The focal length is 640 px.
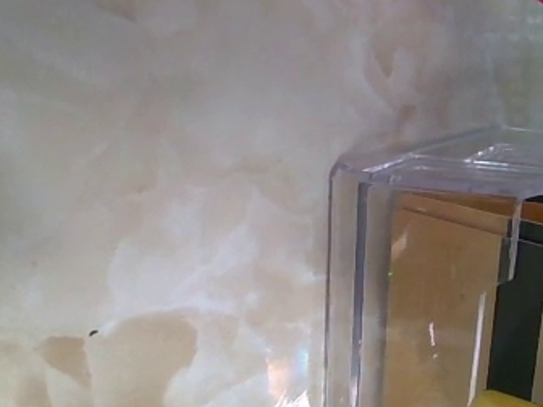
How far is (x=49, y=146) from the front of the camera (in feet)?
0.384

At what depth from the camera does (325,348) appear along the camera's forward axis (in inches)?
7.51

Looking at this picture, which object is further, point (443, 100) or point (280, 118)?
point (443, 100)

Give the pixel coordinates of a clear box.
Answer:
(346,306)

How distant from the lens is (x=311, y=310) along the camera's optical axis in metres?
0.182

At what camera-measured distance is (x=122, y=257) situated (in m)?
0.133

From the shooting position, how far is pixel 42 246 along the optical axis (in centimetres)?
12.0

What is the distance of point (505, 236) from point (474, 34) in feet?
0.283

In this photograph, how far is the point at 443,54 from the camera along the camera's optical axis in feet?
0.666

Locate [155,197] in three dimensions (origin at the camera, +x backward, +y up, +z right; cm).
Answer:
(-13.6, 0.1, -2.5)

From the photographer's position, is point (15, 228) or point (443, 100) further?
point (443, 100)

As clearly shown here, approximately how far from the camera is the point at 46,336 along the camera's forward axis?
0.124 meters

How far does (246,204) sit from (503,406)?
0.251 ft

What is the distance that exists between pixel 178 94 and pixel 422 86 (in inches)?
3.66

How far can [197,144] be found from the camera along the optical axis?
0.141 m

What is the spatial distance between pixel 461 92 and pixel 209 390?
0.422 ft

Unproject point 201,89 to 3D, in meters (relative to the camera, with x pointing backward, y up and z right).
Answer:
(-0.139, 0.025, -0.015)

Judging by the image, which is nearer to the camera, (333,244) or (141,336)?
(141,336)
